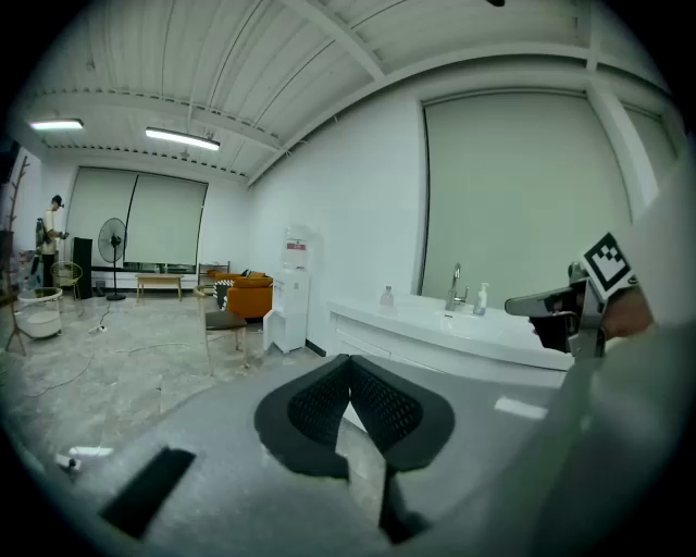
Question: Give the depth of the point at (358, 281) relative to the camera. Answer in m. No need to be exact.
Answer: 1.31 m

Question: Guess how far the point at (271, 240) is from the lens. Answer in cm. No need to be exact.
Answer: 254 cm

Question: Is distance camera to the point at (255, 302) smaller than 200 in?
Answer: yep

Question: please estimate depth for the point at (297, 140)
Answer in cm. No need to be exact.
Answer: 203 cm

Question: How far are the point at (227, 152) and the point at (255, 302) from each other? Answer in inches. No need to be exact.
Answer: 126 in

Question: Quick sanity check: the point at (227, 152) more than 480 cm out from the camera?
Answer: nope

